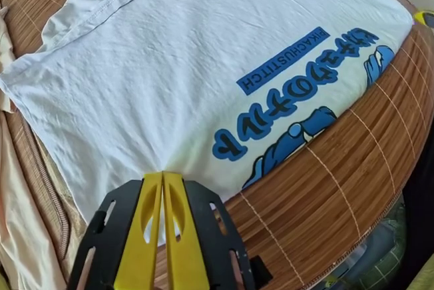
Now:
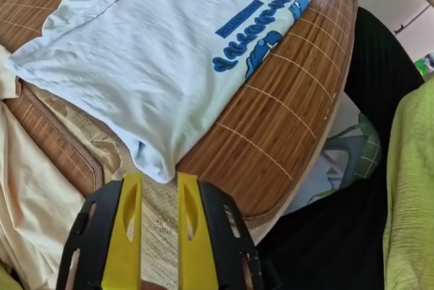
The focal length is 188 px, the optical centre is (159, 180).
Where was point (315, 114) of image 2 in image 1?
[320, 259]
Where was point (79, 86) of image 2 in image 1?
[54, 133]
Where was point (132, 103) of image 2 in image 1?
[101, 175]
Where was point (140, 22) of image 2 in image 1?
[139, 46]
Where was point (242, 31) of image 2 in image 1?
[279, 87]
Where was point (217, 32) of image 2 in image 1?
[241, 81]
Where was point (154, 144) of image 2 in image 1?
hidden
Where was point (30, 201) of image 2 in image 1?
[14, 226]
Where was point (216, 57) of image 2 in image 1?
[223, 128]
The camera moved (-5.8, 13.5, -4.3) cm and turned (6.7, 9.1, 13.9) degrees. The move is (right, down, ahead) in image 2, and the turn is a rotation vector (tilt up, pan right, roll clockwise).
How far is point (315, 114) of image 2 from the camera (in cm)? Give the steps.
Same point in image 1: (320, 259)
Lens distortion: too large to triangulate
Depth by eye ~ 18.0 cm
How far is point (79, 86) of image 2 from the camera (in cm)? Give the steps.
Same point in image 1: (54, 133)
Lens distortion: too large to triangulate
Depth by eye ~ 23.5 cm
